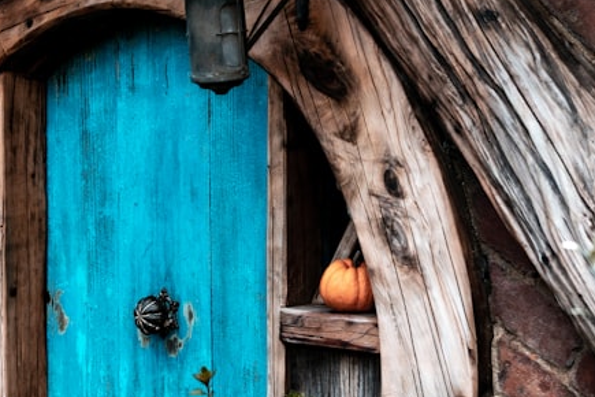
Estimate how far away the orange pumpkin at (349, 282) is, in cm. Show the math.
Opposite edges: (318, 291), (372, 292)
Actual size ≈ 15.0 cm
Size in pixels = √((372 − 318)² + (292 − 291)²) = 54 px
Focal length ≈ 1290 px
Depth = focal length × actual size ÷ size in pixels = 1290 × 15.0 ÷ 54 = 358.3 cm
